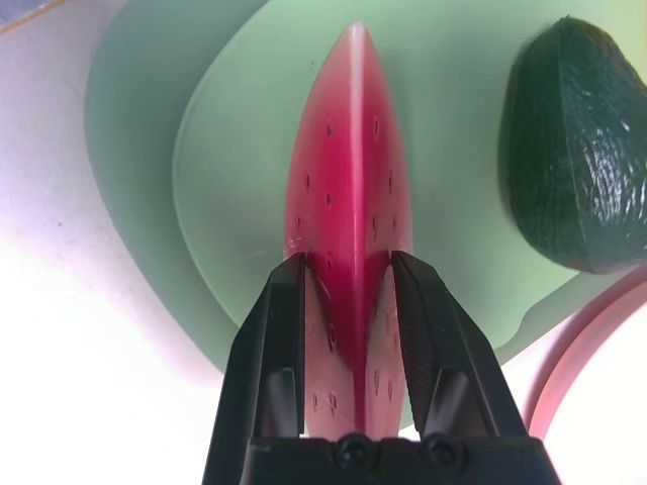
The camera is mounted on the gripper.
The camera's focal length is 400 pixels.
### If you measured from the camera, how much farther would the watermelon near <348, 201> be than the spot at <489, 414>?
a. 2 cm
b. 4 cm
b.

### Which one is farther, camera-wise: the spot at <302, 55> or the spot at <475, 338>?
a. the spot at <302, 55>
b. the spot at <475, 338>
a.

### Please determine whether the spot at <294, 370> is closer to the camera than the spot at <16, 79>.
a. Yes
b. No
a.

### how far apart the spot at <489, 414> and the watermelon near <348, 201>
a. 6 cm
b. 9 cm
a.

